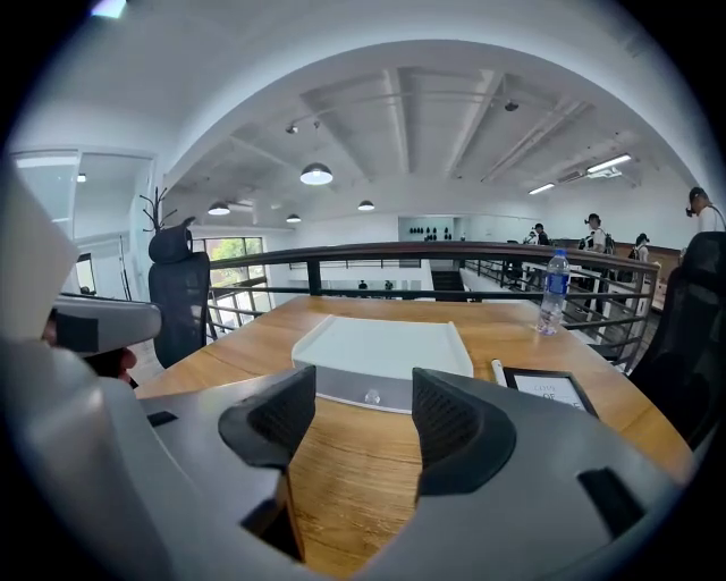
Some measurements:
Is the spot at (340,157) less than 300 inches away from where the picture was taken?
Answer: Yes.
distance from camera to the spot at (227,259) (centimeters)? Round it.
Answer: ~105 centimeters.
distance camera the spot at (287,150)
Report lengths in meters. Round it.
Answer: ~3.12 meters.
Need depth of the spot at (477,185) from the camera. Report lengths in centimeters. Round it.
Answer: ~436 centimeters.
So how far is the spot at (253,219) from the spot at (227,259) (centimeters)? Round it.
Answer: ~420 centimeters.
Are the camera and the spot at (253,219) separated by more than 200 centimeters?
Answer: Yes.
